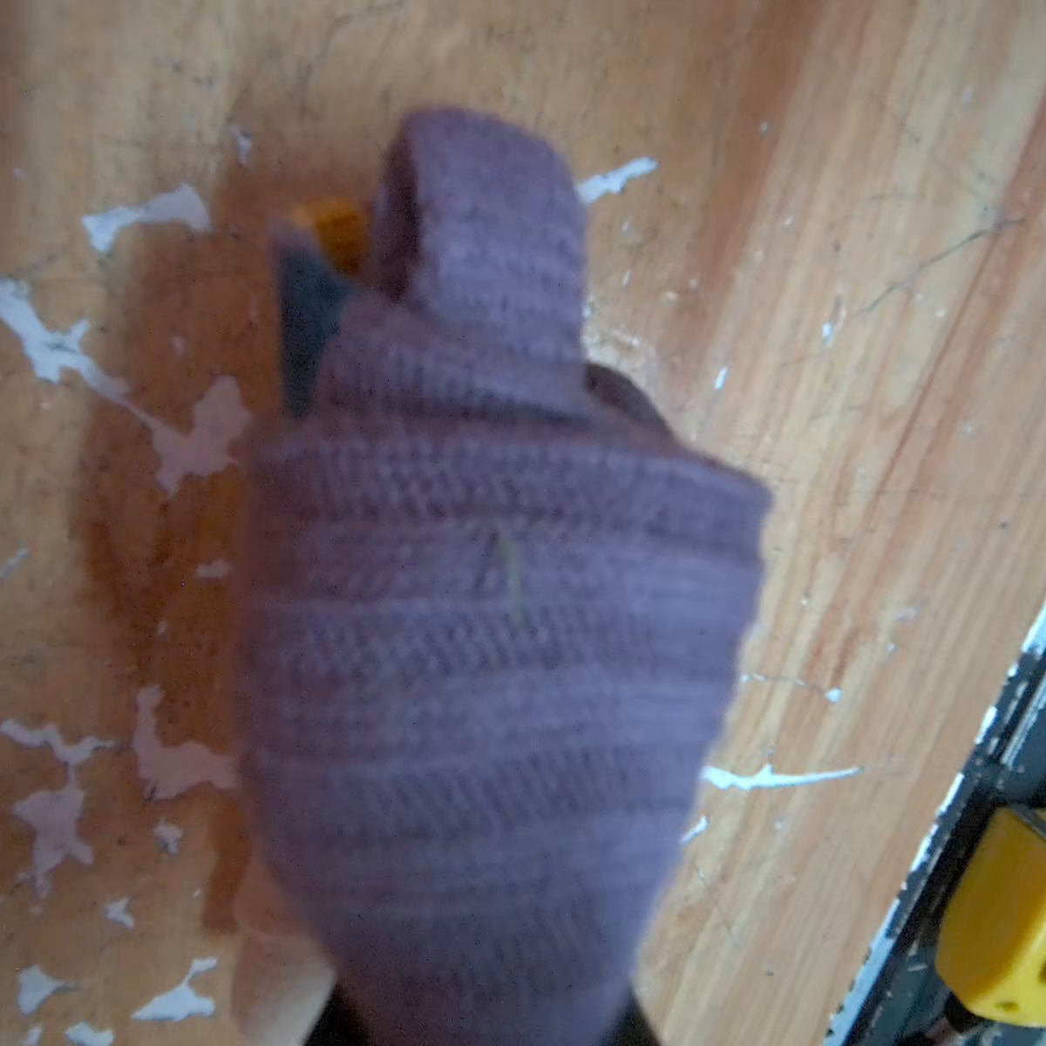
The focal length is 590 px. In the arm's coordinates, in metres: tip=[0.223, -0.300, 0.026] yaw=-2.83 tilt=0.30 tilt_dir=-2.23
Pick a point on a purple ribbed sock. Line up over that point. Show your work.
Purple ribbed sock: at (486, 847)
Where the gripper would land: (442, 760)
Error right in the picture ≈ -0.007 m, ignoring height (the point only appears right of the landing spot because of the viewpoint)
Error up in the picture ≈ 0.036 m, ignoring height (the point only appears below the landing spot because of the viewpoint)
Picture right, in the arm's axes = (cos(yaw), sin(yaw)) = (cos(-2.83), sin(-2.83)) = (-0.952, -0.307)
Picture up, in the arm's axes = (-sin(yaw), cos(yaw)) = (0.307, -0.952)
Move = error right · picture right + error up · picture up = -0.007 · (-0.952, -0.307) + 0.036 · (0.307, -0.952) = (0.018, -0.032) m
Target = tip + move = (0.223, -0.300) + (0.018, -0.032) = (0.241, -0.332) m
Length of the move = √(0.018² + (-0.032)²) = 0.037 m
Already lined up (within 0.02 m)? 0.037 ≥ 0.02, so no
